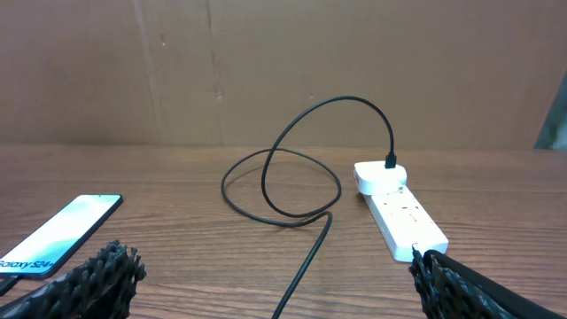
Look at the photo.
Question: Work out whether point <111, 178> or point <120, 240> is the more distant one.
Answer: point <111, 178>

Question: Which of these is closer to the viewer: point <31, 118> or point <278, 18>?
Answer: point <278, 18>

Question: Which is the far one, point <151, 231> or point <544, 281>?
Answer: point <151, 231>

Question: Point <31, 118> and point <151, 231>: distance? Say it as you would aloud.
Answer: twenty-one inches

Question: Report the depth value at point <260, 284>. Say it as you would aloud.
Answer: twelve inches

Question: Estimate the true distance between point <544, 281> and point <111, 178>. Say it as you would aloud.
Answer: twenty-five inches

Question: What is the true 3D distance from point <278, 18> to point <120, 240>? Say it as you would aloud.
Answer: eighteen inches

